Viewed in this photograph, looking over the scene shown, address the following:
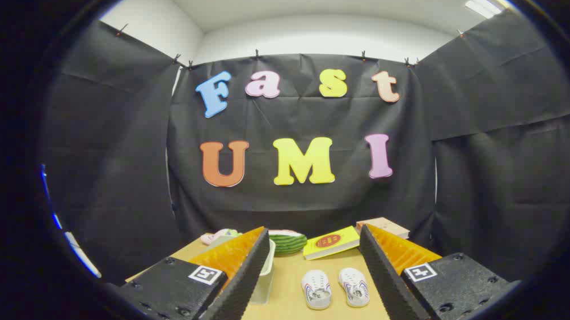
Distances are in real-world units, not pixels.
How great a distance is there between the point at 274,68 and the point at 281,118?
48.2cm

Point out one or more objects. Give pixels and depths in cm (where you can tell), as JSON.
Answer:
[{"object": "wooden table", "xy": [284, 310]}, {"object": "yellow book", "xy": [332, 242], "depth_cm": 73.6}, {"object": "tan box", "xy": [384, 226]}, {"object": "clear plastic storage box", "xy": [265, 277]}, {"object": "green striped watermelon slice", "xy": [288, 242], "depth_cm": 75.5}]

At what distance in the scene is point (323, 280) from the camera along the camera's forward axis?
17.70 inches

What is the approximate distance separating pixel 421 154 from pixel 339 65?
95.5 centimetres

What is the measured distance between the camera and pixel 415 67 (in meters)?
1.000

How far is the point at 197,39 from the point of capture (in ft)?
4.501

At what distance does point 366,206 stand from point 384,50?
1526mm

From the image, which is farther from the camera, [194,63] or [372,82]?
[194,63]

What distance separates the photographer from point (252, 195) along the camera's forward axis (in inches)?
42.04

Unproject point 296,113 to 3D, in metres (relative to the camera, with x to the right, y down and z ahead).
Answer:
(0.070, -0.338, 1.125)

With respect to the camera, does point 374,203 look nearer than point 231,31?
Yes

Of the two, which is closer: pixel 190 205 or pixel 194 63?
pixel 190 205

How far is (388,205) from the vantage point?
982 mm

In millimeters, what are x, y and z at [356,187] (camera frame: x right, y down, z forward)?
(419, 190, 1016)

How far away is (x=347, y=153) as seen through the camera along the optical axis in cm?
105.8

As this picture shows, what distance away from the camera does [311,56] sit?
1.166 metres

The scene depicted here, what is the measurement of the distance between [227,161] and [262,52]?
1.059m

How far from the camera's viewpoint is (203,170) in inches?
43.85
